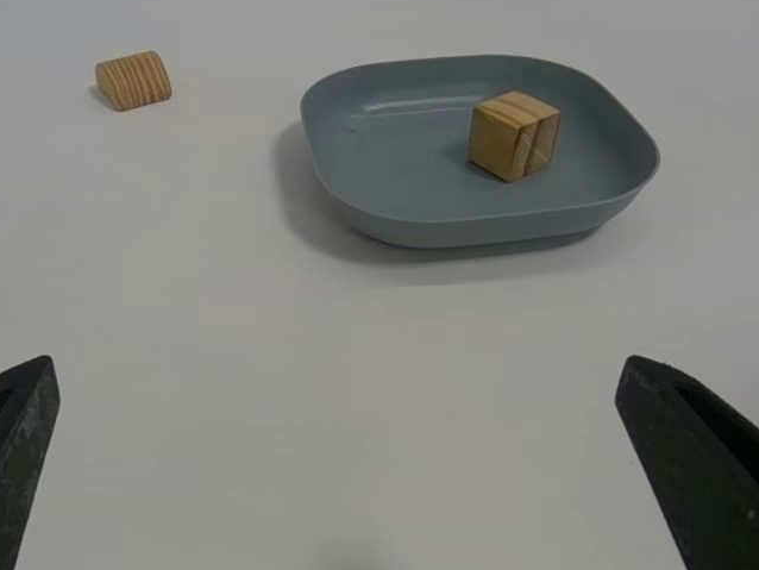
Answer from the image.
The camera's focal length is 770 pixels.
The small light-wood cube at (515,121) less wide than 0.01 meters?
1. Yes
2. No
2.
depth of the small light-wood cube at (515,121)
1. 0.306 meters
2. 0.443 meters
1.
